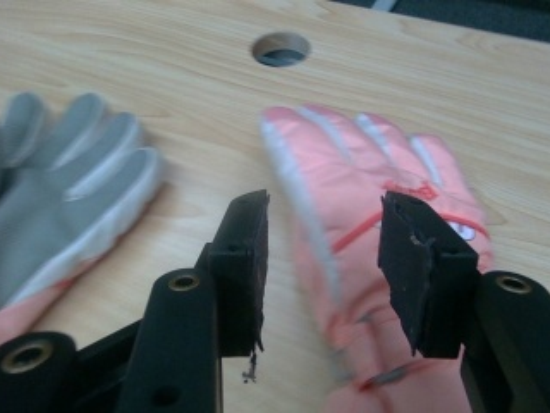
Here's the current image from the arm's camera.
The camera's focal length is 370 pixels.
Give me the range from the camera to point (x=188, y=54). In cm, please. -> Approx. 31.3 cm
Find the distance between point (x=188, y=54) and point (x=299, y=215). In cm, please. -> Approx. 21.2 cm
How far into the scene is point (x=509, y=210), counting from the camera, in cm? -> Approx. 21.2 cm
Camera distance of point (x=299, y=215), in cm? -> Approx. 16.9 cm
